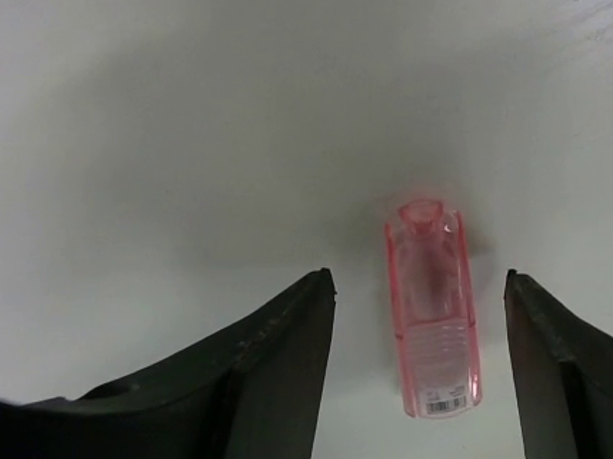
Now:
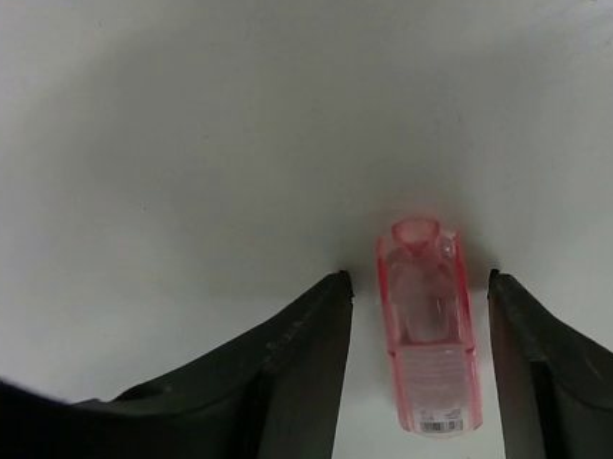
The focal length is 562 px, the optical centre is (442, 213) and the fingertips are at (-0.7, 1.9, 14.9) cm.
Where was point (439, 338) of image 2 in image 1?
[443, 314]
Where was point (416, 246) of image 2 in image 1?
[422, 225]
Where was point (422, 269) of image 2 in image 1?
[428, 247]
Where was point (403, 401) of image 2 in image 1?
[409, 384]
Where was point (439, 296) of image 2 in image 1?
[443, 272]
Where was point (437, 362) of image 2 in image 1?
[442, 339]
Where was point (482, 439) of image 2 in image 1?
[485, 423]
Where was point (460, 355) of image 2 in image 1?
[463, 329]
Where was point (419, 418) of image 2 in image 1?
[425, 399]
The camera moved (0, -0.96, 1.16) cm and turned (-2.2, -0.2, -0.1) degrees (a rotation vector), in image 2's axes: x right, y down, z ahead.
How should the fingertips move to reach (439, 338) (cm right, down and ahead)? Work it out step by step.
Match in image 1: (443, 314)
Lens distortion: small
With the camera's turn undone = (443, 314) rotated by (2.2, 0.2, 0.1) degrees = (445, 292)
Shift in y = 292 - 338 = -46 px
Pixels from centre = 292 - 213 = 79 px
Depth = (focal length * move down - pixels from centre * move ahead) / shift = (562 * (-0.96) - 79 * 1.16) / (-46) = (-539.52 - 91.64) / (-46) = -631.16 / (-46) = 13.7 cm
Right of the camera = (x - centre x) * depth / focal length = (439 - 442) * 13.7 / 562 = -0.1 cm
Down from the camera = (y - centre y) * depth / focal length = (338 - 213) * 13.7 / 562 = 3.0 cm
Offset = (right, down, depth) - fingertips = (-0.1, 3.0, 13.7) - (-0.7, 1.9, 14.9) = (0.6, 1.1, -1.2) cm
Between the fingers? yes
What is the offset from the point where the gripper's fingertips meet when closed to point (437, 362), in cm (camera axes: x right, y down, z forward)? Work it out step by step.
Match in image 1: (442, 339)
Lens distortion: small
With the camera's turn undone = (442, 339) rotated by (2.2, 0.2, 0.1) degrees = (444, 317)
Shift in y = 317 - 362 = -45 px
Pixels from centre = 317 - 213 = 104 px
Depth = (focal length * move down - pixels from centre * move ahead) / shift = (562 * (-0.96) - 104 * 1.16) / (-45) = (-539.52 - 120.64) / (-45) = -660.16 / (-45) = 14.7 cm
Right of the camera = (x - centre x) * depth / focal length = (437 - 442) * 14.7 / 562 = -0.1 cm
Down from the camera = (y - centre y) * depth / focal length = (362 - 213) * 14.7 / 562 = 3.9 cm
Offset = (right, down, depth) - fingertips = (-0.1, 3.9, 14.7) - (-0.7, 1.9, 14.9) = (0.6, 2.0, -0.2) cm
Between the fingers? maybe
